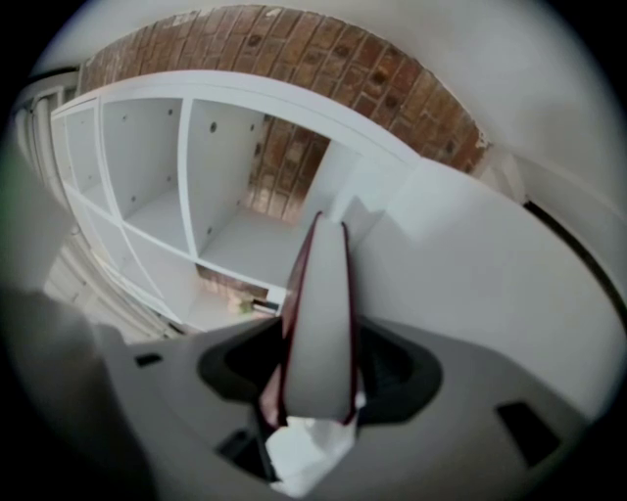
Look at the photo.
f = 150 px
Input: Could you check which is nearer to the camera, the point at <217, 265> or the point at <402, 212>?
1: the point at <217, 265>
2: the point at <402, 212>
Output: 2
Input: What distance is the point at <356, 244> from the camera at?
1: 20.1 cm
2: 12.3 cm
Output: 1
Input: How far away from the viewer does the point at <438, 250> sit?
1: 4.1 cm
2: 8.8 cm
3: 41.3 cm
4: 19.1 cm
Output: 2
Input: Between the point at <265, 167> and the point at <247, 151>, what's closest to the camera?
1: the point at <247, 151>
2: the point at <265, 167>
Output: 1
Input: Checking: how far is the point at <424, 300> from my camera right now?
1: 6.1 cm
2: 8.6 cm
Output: 2
